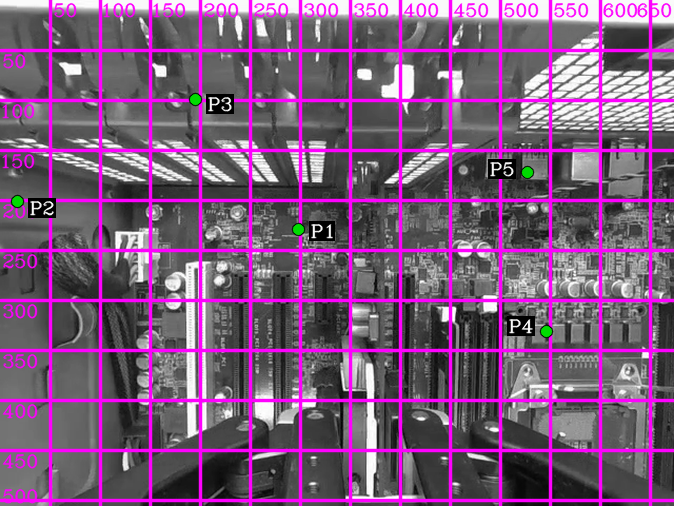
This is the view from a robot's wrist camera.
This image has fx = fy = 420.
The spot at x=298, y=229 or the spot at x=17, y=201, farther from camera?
the spot at x=298, y=229

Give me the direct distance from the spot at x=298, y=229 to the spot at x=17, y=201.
11 cm

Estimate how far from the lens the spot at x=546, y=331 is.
21 cm

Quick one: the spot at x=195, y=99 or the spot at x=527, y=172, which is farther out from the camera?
the spot at x=527, y=172

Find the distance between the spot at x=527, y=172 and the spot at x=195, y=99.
16 cm

